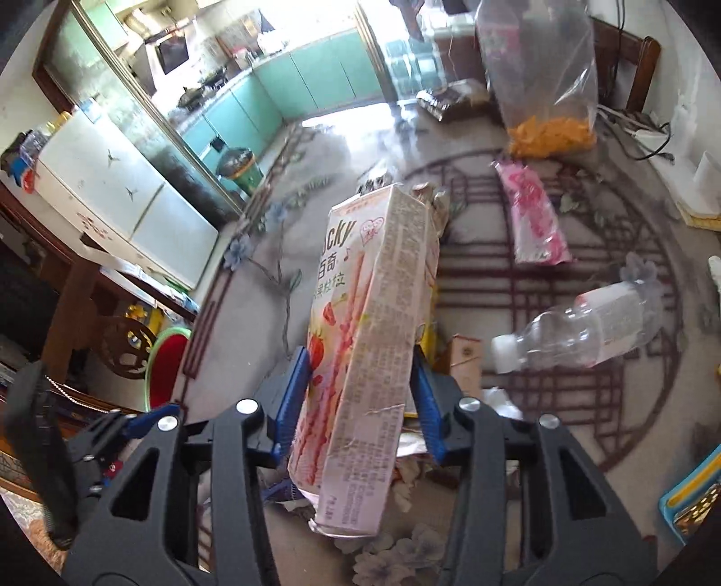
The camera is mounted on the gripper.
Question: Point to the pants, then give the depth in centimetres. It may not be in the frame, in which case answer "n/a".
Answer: n/a

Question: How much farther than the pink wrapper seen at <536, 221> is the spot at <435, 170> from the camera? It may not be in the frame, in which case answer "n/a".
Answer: 11.4 centimeters

